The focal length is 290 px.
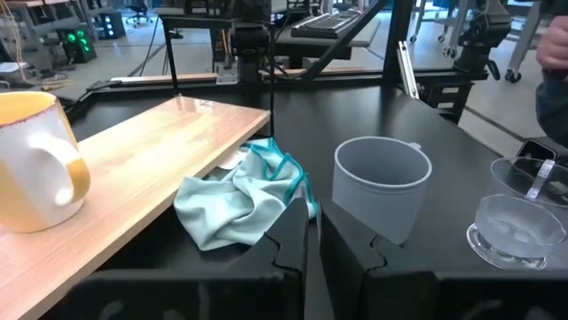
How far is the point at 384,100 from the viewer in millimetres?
646

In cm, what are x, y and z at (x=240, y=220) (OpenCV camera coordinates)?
(-4.6, 5.7, 28.6)

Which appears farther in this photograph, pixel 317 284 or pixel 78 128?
pixel 78 128

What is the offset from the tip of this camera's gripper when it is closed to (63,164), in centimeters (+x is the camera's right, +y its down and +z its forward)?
(-17.8, -1.8, 10.5)

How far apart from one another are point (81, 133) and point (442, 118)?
0.678 meters

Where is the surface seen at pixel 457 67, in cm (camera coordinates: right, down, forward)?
(49.5, -27.7, 82.4)

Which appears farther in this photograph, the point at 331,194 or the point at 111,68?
the point at 111,68

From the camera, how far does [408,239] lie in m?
0.300

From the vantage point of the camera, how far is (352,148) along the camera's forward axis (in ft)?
0.976

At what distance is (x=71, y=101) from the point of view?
60.3 centimetres

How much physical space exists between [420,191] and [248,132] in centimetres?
26.1

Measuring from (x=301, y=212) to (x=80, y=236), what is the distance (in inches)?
9.86

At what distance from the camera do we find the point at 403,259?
0.202 feet

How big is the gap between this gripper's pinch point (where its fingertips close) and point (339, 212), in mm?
21

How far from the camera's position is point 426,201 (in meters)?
0.352

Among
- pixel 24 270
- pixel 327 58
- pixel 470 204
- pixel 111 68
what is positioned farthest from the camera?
pixel 111 68

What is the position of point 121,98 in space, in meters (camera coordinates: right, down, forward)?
(-0.388, -0.152, 0.669)

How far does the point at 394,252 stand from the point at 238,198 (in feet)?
0.875

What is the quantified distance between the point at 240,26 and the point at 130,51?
544.7cm

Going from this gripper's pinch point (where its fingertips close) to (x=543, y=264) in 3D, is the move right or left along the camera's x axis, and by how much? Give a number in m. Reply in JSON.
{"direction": "right", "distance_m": 0.236}

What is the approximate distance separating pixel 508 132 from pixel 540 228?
298.4cm

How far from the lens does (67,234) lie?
0.831 ft

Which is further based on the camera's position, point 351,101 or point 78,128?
point 351,101

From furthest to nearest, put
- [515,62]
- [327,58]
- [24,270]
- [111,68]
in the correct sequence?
[111,68] > [515,62] > [327,58] > [24,270]

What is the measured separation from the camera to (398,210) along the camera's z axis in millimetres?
247

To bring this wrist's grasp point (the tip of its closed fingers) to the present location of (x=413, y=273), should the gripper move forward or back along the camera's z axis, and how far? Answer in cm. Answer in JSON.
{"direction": "back", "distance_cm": 6.7}

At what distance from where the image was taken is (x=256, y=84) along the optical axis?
2.325 ft
